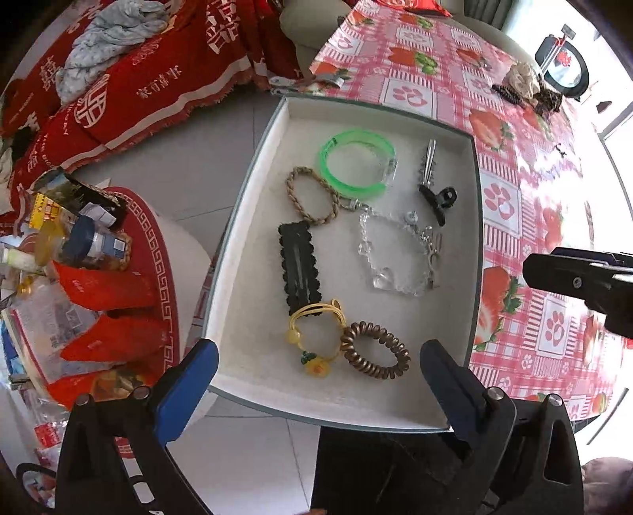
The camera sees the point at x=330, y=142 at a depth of 215 mm.
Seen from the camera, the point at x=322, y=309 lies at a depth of 188 mm.
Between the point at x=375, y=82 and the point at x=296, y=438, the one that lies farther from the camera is the point at x=296, y=438.
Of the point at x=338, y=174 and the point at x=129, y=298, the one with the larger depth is the point at x=129, y=298.
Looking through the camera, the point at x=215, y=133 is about 863 mm away.
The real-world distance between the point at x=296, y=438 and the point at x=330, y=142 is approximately 833 mm.
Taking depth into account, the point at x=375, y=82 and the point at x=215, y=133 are 869 mm apart.
